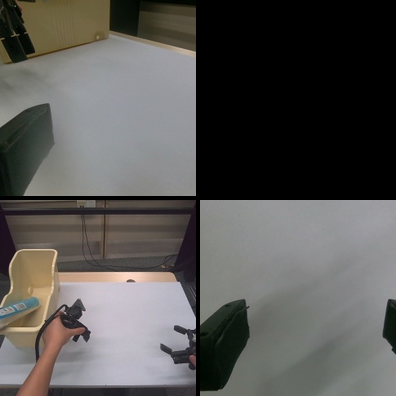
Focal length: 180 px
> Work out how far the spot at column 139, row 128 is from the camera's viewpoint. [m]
0.227
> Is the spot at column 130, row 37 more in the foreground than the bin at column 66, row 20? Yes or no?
no
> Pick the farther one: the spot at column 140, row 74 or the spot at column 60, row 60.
spot at column 60, row 60
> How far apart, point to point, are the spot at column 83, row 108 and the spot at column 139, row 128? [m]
0.093
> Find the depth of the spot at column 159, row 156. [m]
0.188
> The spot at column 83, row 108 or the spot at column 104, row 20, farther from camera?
spot at column 104, row 20
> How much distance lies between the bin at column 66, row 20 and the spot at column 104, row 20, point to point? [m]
0.129
